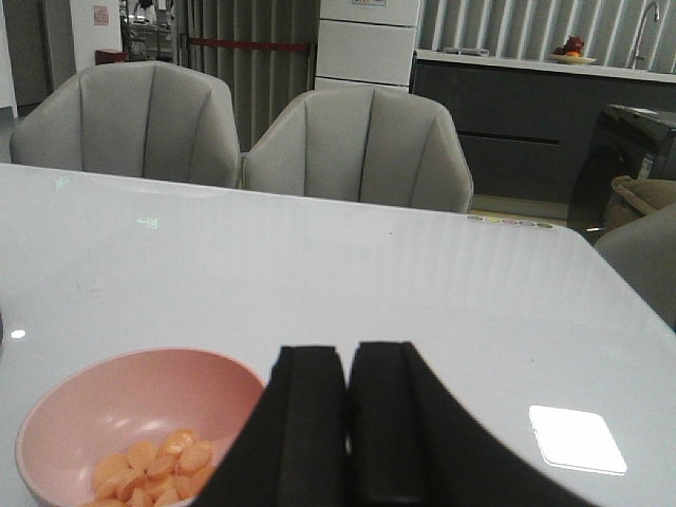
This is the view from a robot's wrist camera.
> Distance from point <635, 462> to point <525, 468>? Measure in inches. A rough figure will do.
About 15 in.
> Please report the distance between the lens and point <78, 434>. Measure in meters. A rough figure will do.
About 0.32 m.
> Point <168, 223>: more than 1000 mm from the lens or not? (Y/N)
N.
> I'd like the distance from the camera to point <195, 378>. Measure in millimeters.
About 360 mm.
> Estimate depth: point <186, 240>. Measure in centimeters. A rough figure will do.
About 68 cm.
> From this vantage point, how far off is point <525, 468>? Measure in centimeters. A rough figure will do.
About 7 cm.
